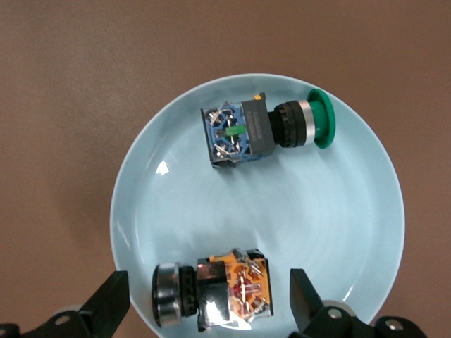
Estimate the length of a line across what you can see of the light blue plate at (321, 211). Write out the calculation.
Real span: about 18.2 cm
Opposite edges: (111, 205), (402, 205)
Span in pixels = 402 - 111 = 291 px
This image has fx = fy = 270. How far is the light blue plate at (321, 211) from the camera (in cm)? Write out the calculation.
Depth = focal length * real span / span in pixels = 270 * 18.2 / 291 = 16.9 cm
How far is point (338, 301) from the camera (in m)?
0.18
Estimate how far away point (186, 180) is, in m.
0.18
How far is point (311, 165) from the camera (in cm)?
18.9
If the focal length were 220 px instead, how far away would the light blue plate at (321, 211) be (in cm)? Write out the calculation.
Depth = focal length * real span / span in pixels = 220 * 18.2 / 291 = 13.8 cm
